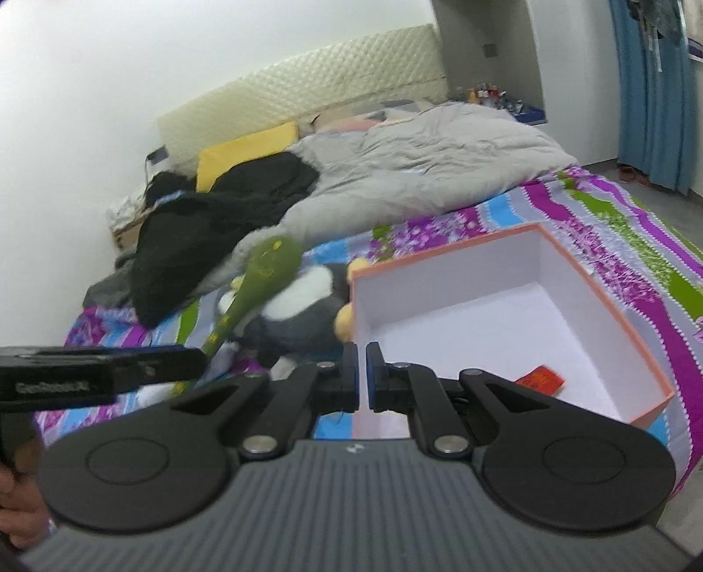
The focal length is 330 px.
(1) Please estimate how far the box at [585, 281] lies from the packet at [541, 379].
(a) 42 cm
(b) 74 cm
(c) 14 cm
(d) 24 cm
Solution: c
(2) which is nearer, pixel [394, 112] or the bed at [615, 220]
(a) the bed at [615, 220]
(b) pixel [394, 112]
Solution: a
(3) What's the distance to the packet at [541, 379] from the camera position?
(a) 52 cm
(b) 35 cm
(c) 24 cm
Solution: b
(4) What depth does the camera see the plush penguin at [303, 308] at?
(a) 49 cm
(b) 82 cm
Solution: a
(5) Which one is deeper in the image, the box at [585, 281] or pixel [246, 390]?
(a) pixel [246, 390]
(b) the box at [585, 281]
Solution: b
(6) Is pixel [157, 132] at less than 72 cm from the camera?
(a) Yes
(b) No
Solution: b
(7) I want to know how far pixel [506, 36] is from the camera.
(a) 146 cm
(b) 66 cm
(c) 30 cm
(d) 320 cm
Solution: a
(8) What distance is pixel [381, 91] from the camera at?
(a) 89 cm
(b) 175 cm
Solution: b
